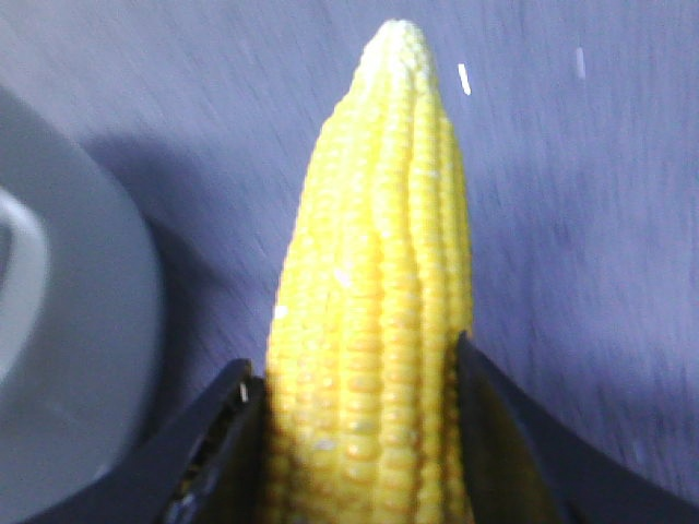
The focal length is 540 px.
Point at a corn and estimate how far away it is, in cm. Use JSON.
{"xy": [377, 295], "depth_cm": 9.9}
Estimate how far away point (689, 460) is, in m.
0.20
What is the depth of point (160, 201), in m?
0.34
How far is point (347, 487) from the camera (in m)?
0.08
